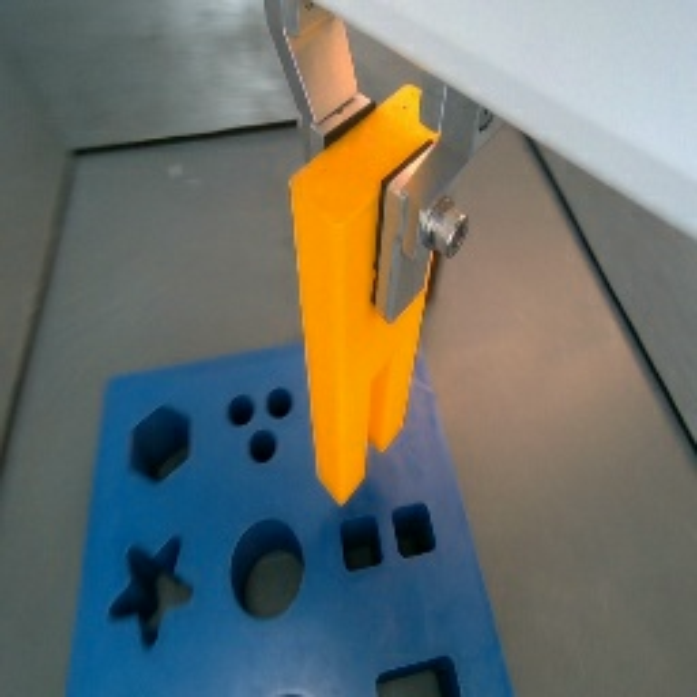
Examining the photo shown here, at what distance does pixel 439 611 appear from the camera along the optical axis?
0.24 m

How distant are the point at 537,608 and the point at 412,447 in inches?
4.66

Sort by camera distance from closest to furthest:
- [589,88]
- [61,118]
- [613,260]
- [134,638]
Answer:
[589,88] → [134,638] → [613,260] → [61,118]

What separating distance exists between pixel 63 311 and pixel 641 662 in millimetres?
496

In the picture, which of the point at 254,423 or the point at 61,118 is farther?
the point at 61,118

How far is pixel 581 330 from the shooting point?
38.7 cm

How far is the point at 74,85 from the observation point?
45.8 centimetres

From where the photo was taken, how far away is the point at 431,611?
23.7 cm

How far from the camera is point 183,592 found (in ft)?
0.90

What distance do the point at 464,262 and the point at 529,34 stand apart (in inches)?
14.61

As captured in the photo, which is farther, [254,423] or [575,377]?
[575,377]

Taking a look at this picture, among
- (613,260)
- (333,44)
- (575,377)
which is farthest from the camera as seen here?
(613,260)

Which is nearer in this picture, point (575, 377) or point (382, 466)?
point (382, 466)

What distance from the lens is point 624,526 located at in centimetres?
30.8

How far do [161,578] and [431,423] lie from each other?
0.19 meters

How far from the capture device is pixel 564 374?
14.40 inches

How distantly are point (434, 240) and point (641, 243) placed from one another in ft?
1.25

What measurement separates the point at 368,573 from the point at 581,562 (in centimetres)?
16.2

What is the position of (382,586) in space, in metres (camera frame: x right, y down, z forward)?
(0.024, 0.101, 0.242)

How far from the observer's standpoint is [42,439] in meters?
0.33

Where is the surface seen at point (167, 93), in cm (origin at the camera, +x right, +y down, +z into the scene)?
(-19.8, -22.2, 48.6)

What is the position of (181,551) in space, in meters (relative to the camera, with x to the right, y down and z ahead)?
(-0.094, 0.088, 0.250)

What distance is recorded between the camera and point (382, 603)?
0.783 feet
